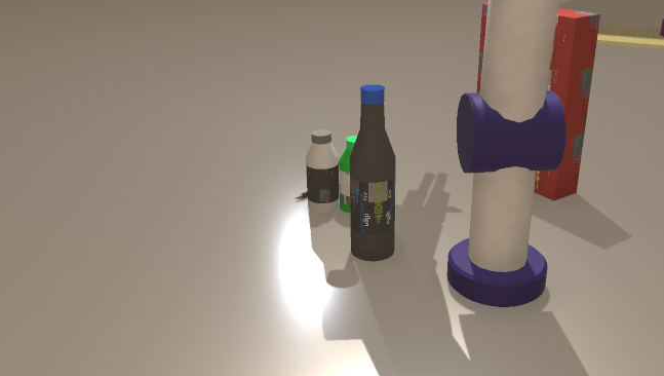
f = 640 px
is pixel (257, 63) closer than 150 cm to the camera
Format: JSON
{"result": false}

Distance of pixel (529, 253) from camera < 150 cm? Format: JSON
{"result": true}

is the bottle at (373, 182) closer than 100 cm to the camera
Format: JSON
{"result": true}

